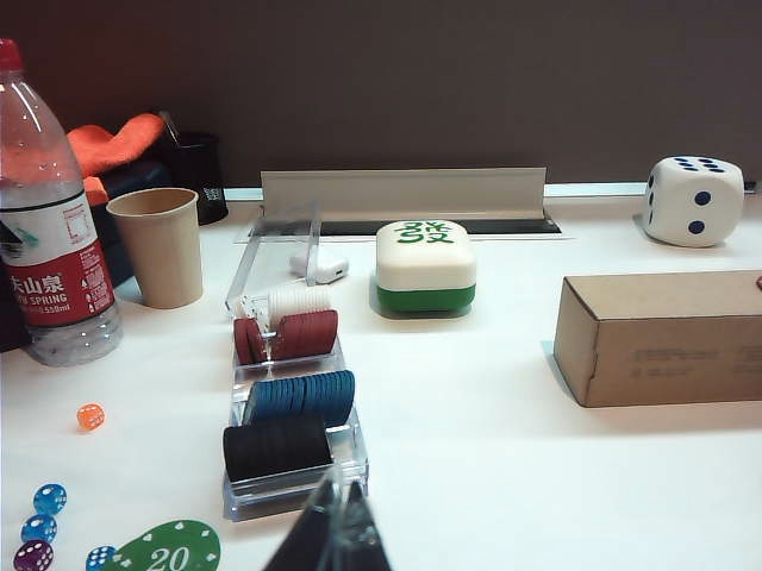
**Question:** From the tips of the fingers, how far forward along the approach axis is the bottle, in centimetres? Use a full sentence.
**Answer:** The forward distance from the fingertips along the gripper's axis to the bottle is 27.2 cm.

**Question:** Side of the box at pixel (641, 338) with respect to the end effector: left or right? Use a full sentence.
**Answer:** To line up with the box at pixel (641, 338), the gripper must shift right.

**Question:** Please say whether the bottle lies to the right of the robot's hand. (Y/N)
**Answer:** N

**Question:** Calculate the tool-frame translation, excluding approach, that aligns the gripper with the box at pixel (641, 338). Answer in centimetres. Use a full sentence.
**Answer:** The in-plane displacement from the gripper axis to the box at pixel (641, 338) amounts to 16.3 cm right and 11.3 cm down.

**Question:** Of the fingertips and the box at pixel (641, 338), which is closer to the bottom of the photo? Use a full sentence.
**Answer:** The fingertips are nearer the bottom of the photo than the box at pixel (641, 338).

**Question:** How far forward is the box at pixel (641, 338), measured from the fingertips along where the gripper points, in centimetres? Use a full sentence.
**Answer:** Projected onto the approach axis, the distance from the fingertips to the box at pixel (641, 338) comes to 21.8 cm.

